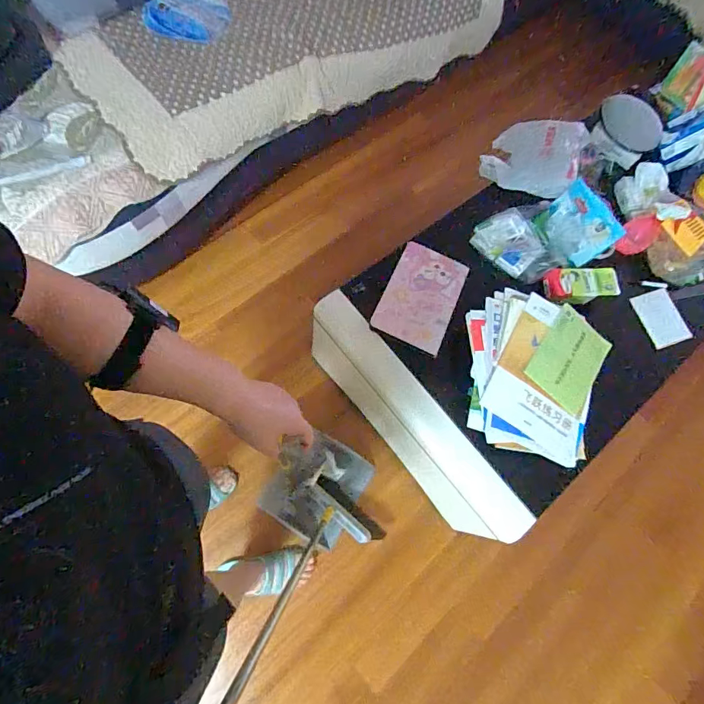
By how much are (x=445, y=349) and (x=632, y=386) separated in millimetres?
525

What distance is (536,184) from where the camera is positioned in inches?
47.19

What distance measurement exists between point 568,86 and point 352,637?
2.227 m

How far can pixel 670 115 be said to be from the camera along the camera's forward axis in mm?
1327

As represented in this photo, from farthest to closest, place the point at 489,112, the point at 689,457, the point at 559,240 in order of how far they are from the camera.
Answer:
the point at 489,112 > the point at 689,457 > the point at 559,240

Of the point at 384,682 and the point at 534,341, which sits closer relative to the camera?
the point at 534,341

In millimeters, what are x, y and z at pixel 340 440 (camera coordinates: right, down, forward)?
(-38, 286, 1408)

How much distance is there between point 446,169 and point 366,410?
3.458 feet

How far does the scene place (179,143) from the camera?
3.734ft

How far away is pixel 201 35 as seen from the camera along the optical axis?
1.245 m

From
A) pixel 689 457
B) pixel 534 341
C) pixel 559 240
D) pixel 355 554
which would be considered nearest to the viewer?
pixel 534 341

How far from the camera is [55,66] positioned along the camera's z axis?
4.036 feet

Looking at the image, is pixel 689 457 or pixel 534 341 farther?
pixel 689 457

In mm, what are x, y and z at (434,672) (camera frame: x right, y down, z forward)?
(239, 924, 1265)

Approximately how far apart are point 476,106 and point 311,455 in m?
1.675

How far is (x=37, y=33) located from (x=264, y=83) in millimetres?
667

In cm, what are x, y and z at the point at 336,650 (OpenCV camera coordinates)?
(-4.2, 81.9, 120.7)

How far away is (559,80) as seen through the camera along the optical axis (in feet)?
5.993

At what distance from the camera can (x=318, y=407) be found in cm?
146.1

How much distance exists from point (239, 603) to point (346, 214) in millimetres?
1329

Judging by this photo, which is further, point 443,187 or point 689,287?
point 443,187

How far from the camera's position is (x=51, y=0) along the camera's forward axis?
132.7cm

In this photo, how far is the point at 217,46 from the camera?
1212mm
